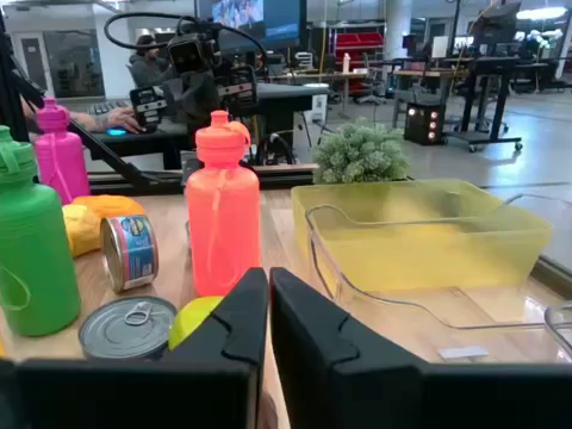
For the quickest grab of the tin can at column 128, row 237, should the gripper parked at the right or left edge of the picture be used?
Left
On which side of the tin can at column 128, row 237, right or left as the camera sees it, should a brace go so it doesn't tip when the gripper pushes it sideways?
Left
